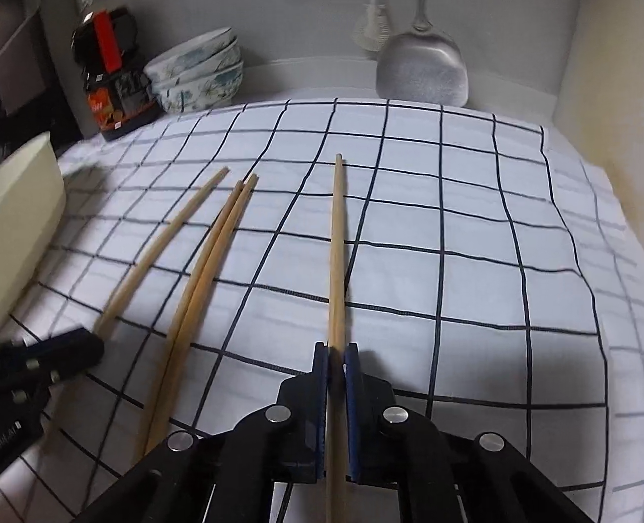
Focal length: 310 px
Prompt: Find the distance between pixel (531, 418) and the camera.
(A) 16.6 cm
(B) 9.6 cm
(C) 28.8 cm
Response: (B) 9.6 cm

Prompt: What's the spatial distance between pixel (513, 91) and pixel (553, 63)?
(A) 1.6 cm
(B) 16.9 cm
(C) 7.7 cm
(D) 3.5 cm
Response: (C) 7.7 cm

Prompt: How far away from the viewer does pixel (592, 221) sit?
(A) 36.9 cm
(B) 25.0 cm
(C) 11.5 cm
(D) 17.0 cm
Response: (D) 17.0 cm

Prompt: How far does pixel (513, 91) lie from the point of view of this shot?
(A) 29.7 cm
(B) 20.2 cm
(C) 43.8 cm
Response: (A) 29.7 cm

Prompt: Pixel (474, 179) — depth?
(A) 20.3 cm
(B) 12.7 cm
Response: (A) 20.3 cm

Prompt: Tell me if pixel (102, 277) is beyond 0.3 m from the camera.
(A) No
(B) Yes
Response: (A) No

